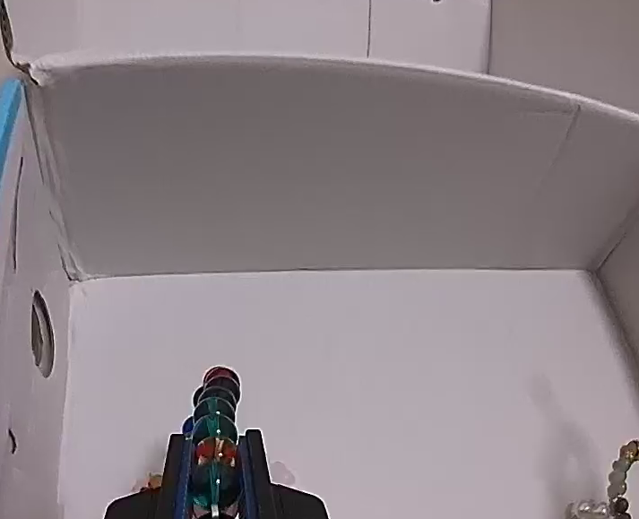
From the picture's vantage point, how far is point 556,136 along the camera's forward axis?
25.0 centimetres

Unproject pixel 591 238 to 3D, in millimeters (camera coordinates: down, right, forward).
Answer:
(-17, 173, 317)

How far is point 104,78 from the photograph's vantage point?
0.18 m

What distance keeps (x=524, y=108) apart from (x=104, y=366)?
22.4cm

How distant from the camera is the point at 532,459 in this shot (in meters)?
0.25

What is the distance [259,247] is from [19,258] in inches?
4.95

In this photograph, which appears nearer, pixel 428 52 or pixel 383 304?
pixel 383 304

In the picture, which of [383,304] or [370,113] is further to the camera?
[383,304]

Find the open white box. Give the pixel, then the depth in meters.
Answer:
[307,156], 0.231 meters

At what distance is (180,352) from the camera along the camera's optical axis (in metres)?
0.24

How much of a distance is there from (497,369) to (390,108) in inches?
5.70

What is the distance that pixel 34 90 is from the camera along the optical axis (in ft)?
0.56

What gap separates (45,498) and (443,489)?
167mm

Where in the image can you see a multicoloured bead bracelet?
(215, 443)

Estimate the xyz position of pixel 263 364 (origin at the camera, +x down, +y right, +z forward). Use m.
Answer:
(0.048, -0.025, 0.248)

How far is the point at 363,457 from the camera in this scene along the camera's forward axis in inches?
9.04

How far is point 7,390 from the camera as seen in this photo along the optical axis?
137mm

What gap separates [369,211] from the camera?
0.26 m

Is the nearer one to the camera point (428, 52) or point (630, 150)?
point (630, 150)
